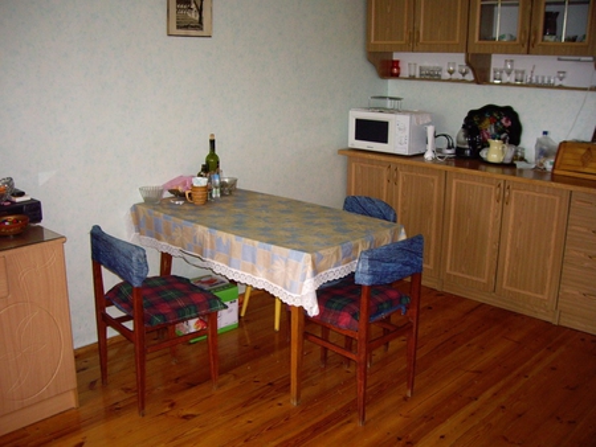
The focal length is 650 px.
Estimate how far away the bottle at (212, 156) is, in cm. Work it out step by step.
Opposite edges: (210, 134), (218, 172)
Real span ≈ 22.4 cm
Apparent span = √((218 − 210)² + (172 − 134)²) = 39 px
Distance = focal length × real span ÷ apparent span = 650 × 22.4 ÷ 39 = 373.3 cm
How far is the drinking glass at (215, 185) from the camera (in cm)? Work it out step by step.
Opposite edges: (215, 172), (215, 198)
Real span ≈ 14.1 cm
Apparent span = 198 − 172 = 26 px
Distance = focal length × real span ÷ apparent span = 650 × 14.1 ÷ 26 = 352.5 cm
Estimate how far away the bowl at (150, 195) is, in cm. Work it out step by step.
Opposite edges: (139, 190), (164, 190)
Real span ≈ 13.3 cm
Apparent span = 164 − 139 = 25 px
Distance = focal length × real span ÷ apparent span = 650 × 13.3 ÷ 25 = 345.8 cm
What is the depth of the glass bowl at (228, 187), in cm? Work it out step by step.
Opposite edges: (228, 176), (228, 194)
Real span ≈ 10.2 cm
Apparent span = 194 − 176 = 18 px
Distance = focal length × real span ÷ apparent span = 650 × 10.2 ÷ 18 = 368.3 cm
